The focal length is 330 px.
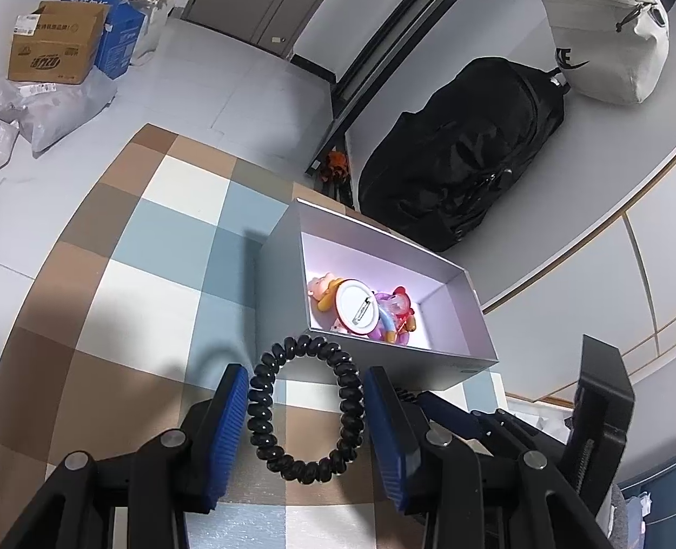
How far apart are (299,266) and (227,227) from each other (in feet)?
0.33

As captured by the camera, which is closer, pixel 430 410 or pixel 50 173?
pixel 430 410

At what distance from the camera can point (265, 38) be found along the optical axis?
73.72 inches

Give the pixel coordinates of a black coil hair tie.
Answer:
(305,406)

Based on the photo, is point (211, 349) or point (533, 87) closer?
point (211, 349)

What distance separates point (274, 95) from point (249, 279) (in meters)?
1.60

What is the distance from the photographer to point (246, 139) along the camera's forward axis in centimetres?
112.4

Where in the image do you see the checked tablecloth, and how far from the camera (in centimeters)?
(152, 271), 18.4 centimeters

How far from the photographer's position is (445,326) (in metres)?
0.30

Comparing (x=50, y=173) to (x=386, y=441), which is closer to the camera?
(x=386, y=441)

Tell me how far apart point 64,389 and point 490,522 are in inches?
8.79

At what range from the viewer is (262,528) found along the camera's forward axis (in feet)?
0.44

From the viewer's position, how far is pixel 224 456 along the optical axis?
0.242ft

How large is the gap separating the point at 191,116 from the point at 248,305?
1098 millimetres

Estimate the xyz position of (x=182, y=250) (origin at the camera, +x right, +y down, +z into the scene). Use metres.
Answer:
(-0.104, -0.017, 0.207)

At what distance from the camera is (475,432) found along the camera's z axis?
0.20 m

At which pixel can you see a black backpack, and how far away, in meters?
[461,153], 0.487 meters

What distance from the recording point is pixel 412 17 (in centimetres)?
141.1

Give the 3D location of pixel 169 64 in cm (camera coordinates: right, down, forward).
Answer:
(-73.7, -99.1, 116.5)

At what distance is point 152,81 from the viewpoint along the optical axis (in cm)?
101.8
